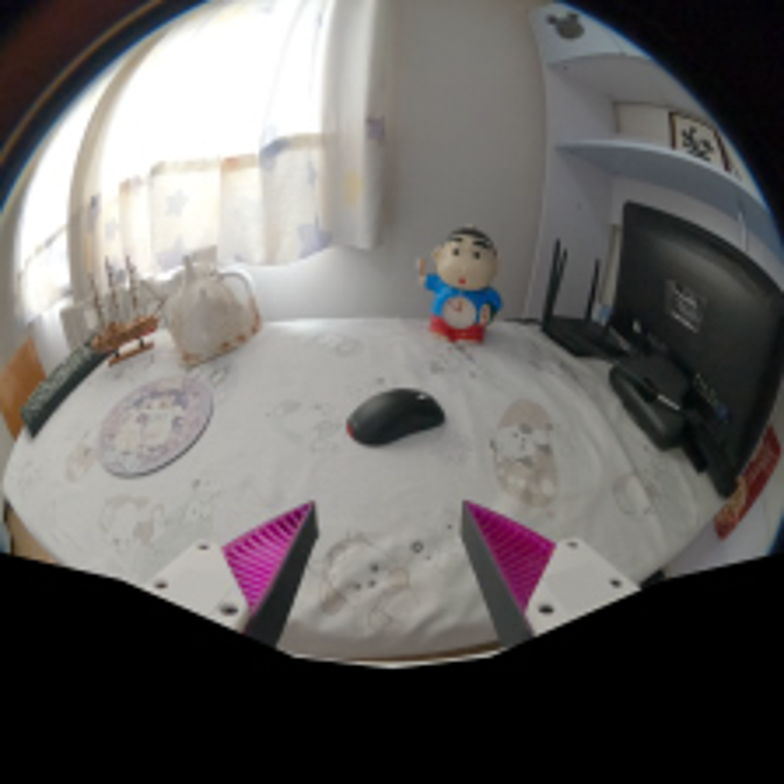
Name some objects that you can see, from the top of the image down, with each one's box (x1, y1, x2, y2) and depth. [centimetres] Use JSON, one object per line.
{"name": "cartoon boy figurine", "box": [420, 228, 504, 343], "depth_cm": 53.7}
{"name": "round patterned placemat", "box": [98, 378, 214, 476], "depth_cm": 34.8}
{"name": "black computer mouse", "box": [346, 388, 444, 444], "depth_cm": 37.7}

